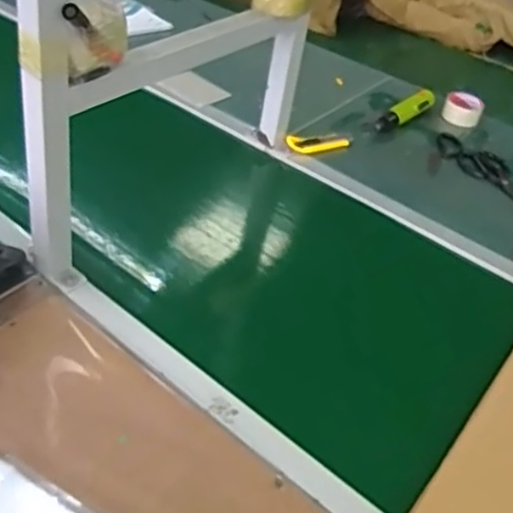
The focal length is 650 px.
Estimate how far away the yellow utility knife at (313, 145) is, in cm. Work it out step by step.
Opposite edges: (284, 141), (350, 145)
True span across the view ≈ 13.6 cm
Span in the image = √((350 − 284)² + (145 − 141)²) = 66 px
Depth = focal length × true span / span in the image = 650 × 13.6 / 66 = 133.9 cm
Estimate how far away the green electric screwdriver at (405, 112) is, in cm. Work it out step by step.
Opposite edges: (375, 128), (434, 94)
True span across the view ≈ 15.5 cm
Span in the image = √((434 − 375)² + (128 − 94)²) = 68 px
Depth = focal length × true span / span in the image = 650 × 15.5 / 68 = 148.2 cm
